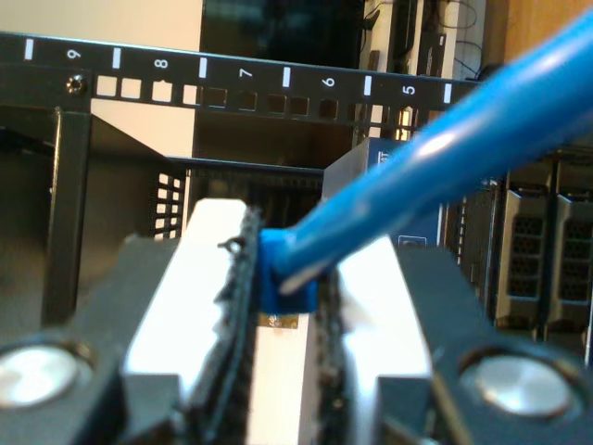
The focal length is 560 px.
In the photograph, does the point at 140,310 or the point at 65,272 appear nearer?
the point at 140,310

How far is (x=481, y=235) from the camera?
11.73 inches

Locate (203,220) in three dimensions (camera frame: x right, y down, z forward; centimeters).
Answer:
(-1.8, 0.0, 10.2)

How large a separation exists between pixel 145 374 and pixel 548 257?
271mm

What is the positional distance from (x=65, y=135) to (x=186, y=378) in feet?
0.935

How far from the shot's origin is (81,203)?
0.317 meters

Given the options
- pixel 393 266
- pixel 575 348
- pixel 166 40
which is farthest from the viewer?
pixel 166 40

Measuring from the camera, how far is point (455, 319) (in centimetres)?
7.6

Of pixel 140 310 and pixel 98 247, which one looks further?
pixel 98 247

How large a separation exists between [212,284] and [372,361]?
2.7 cm

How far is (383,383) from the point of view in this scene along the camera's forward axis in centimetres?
6.3

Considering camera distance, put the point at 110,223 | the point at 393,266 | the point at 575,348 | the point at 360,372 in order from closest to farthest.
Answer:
the point at 360,372
the point at 393,266
the point at 575,348
the point at 110,223

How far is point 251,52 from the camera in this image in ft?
7.620

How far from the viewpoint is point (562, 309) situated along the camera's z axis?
0.290 metres

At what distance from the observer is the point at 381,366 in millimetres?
66

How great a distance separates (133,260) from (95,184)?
0.273 meters

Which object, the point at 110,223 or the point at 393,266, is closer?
the point at 393,266

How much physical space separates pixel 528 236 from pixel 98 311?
0.854 feet

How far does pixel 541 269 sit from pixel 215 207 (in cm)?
23.3

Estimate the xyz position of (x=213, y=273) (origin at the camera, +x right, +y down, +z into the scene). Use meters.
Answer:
(-0.013, 0.008, 0.085)

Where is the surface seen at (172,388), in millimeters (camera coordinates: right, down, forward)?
(-14, 19, 63)

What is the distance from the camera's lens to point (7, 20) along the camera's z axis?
7.525ft

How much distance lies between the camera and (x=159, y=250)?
3.54 inches
